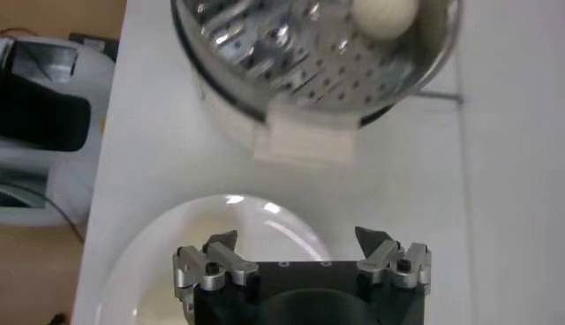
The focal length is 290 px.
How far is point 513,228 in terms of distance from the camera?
50.8 centimetres

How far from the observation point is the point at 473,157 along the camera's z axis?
519mm

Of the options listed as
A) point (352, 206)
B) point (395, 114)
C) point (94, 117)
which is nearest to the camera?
point (352, 206)

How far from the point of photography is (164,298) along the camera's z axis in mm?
380

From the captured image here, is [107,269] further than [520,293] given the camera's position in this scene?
No

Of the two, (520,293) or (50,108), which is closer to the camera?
(520,293)

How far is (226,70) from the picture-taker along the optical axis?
9.29 inches

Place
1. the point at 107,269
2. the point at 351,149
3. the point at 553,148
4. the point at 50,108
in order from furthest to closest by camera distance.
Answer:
the point at 50,108
the point at 553,148
the point at 107,269
the point at 351,149

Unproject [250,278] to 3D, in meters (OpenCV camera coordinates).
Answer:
(-0.018, 0.056, 0.147)

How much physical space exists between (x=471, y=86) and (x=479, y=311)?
39.6 centimetres

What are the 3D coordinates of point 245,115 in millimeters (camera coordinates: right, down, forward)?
(-39, -53, 291)

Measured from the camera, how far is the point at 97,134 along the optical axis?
2.847ft

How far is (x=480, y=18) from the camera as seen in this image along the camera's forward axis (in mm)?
581

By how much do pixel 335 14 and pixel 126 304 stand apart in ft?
1.454

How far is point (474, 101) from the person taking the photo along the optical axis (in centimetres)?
54.0

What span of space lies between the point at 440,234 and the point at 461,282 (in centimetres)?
8.2

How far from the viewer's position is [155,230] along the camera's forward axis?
37.7cm

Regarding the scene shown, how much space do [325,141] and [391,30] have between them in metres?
0.184

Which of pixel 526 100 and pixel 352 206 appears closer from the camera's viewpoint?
pixel 352 206

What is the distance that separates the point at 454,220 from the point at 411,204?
0.082 m

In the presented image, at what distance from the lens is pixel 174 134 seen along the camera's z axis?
0.428 m

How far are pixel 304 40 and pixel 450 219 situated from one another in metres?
0.381

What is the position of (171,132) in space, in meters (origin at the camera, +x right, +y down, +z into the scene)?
(-0.167, -0.052, 0.428)
